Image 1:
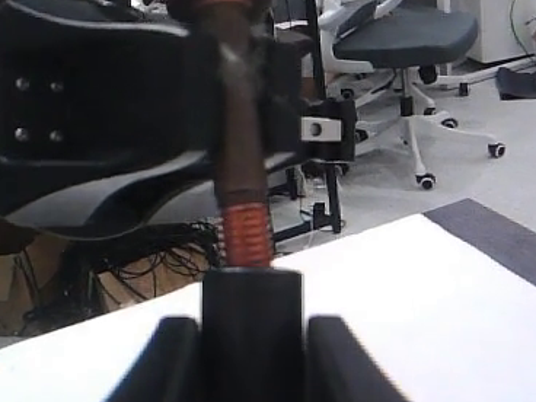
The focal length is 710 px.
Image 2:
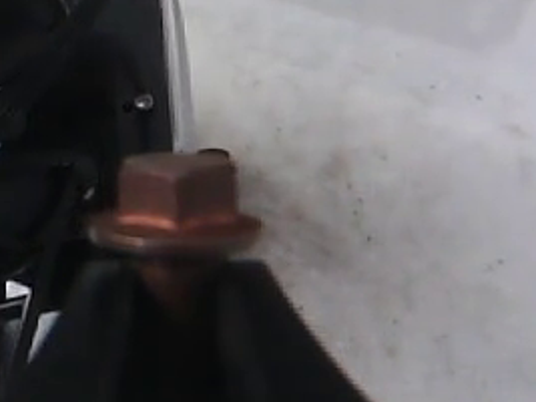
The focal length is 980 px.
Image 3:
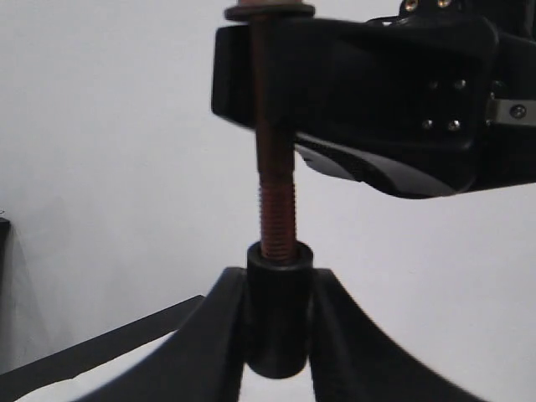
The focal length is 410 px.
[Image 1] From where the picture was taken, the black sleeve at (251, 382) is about 110 mm away.
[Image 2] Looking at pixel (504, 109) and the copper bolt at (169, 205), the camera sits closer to the copper bolt at (169, 205).
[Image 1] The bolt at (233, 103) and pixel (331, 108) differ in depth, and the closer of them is the bolt at (233, 103).
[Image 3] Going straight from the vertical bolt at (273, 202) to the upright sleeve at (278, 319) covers 30 mm.
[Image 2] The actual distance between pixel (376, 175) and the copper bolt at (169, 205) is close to 305 mm.
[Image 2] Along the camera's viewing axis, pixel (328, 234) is 407 mm out.
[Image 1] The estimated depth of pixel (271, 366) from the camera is 110 mm.
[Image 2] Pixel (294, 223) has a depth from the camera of 411 mm.
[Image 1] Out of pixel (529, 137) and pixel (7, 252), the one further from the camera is pixel (529, 137).
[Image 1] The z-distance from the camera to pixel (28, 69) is 166 mm.
